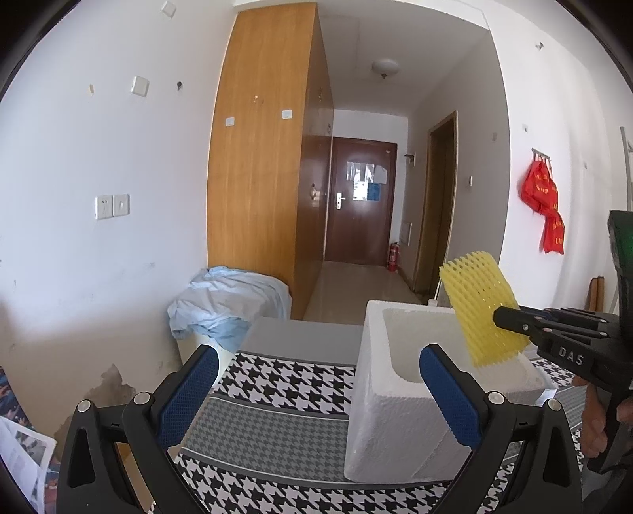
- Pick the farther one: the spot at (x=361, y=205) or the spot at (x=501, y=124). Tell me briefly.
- The spot at (x=361, y=205) is deeper.
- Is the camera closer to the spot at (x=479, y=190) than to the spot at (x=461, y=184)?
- yes
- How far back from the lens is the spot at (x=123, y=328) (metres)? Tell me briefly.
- It's about 0.77 m away.
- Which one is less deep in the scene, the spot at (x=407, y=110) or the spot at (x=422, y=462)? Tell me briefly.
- Should be the spot at (x=422, y=462).
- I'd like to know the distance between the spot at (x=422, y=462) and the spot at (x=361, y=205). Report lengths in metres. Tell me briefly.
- Somewhere around 3.80 m.
